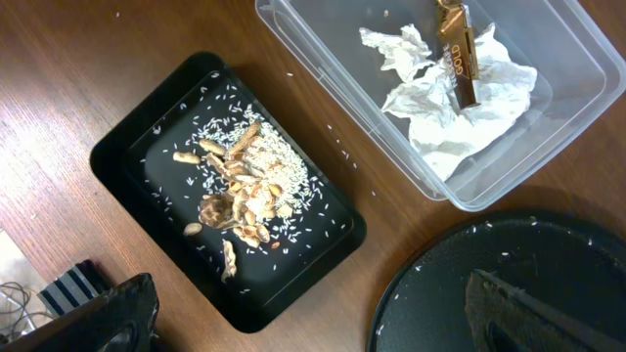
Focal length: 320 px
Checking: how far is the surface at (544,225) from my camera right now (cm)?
About 37.3 cm.
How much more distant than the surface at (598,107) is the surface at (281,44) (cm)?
About 10.1 cm.
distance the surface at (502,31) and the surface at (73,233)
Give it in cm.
About 55.8 cm.
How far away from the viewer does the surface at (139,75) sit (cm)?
About 37.6 cm.
